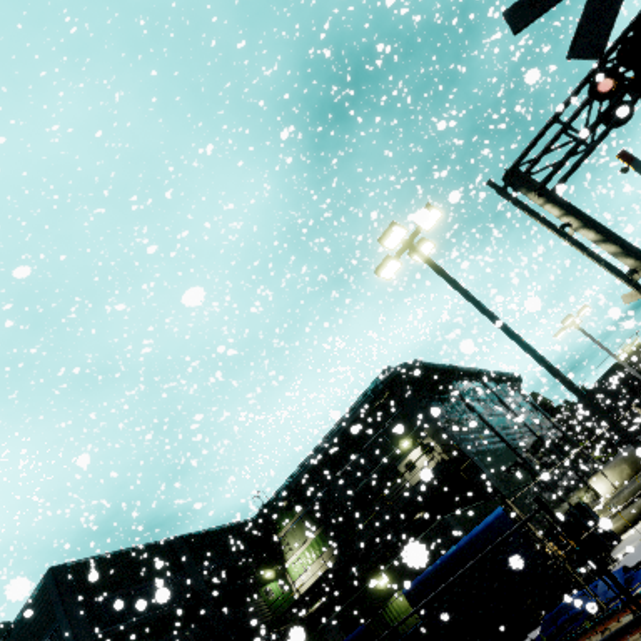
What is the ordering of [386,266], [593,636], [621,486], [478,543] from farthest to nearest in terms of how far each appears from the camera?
[621,486]
[386,266]
[478,543]
[593,636]

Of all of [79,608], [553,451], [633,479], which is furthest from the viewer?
[553,451]

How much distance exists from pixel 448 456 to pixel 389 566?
29.5ft

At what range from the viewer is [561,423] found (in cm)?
6650

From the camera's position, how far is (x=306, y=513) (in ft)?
122

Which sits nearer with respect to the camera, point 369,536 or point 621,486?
point 369,536

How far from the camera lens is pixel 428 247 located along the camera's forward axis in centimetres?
1660

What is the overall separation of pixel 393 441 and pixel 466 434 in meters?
4.63

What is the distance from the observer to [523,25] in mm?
4841

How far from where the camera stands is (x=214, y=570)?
33.9 meters

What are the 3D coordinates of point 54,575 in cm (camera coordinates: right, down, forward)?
(-1421, 1362, 2657)

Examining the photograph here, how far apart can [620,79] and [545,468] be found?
31908 mm

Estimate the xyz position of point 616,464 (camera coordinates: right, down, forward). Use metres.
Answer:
(20.30, 10.18, 38.53)

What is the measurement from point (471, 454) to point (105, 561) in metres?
22.1

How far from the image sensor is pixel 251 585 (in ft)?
114

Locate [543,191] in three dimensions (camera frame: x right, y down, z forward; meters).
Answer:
(5.47, -3.16, 14.07)

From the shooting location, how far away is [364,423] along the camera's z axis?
35.4 metres

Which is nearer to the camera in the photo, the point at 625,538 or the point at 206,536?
the point at 625,538

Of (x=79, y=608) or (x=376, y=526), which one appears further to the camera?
(x=376, y=526)

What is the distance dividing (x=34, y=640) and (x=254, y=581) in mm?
13700

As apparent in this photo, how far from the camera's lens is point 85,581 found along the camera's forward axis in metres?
27.6

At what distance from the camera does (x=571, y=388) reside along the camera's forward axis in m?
12.9

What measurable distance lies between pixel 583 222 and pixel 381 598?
19196mm
